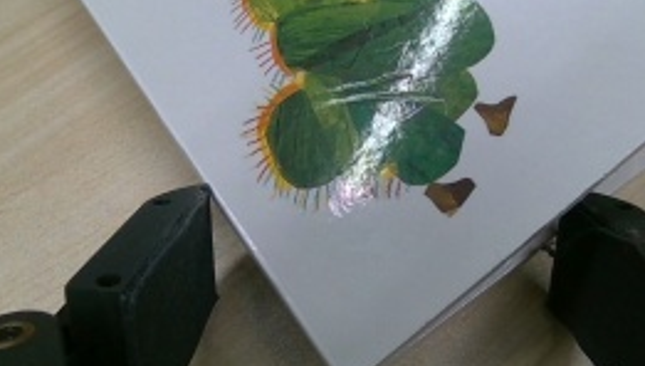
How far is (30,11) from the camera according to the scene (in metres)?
0.15

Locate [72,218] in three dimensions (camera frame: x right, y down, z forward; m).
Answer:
(-0.053, 0.008, 0.116)

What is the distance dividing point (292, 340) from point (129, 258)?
0.04m

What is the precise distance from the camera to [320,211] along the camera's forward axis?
0.08m

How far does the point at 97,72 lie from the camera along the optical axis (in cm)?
13.6

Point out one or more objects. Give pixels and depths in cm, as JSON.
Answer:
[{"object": "book", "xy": [411, 87], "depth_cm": 8.0}]

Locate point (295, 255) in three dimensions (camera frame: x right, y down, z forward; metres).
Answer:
(-0.004, 0.011, 0.080)

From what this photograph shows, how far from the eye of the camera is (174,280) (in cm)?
7.4

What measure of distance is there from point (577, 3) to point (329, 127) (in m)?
0.04

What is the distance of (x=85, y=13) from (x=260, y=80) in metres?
0.08

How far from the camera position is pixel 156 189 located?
0.391ft

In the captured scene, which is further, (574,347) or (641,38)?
(574,347)

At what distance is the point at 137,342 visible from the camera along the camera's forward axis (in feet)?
0.20

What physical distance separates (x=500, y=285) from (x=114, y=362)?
0.244ft

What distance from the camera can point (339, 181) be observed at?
0.08m

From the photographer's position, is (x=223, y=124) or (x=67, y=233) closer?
(x=223, y=124)

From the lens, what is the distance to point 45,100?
0.13 m

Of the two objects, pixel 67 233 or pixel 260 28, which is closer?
pixel 260 28
